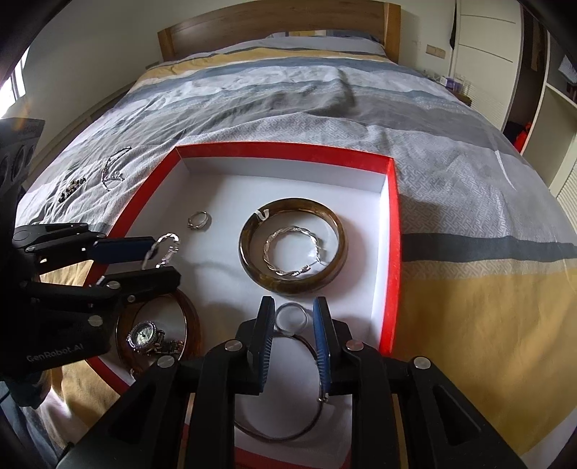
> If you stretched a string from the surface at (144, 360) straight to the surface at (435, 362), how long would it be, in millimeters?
187 millimeters
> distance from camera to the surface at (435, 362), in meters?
0.098 meters
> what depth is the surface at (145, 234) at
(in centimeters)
17.1 centimeters
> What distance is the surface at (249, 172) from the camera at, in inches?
7.7 inches
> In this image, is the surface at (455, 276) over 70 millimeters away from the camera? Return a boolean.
true
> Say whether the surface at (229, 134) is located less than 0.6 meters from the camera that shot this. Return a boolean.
true
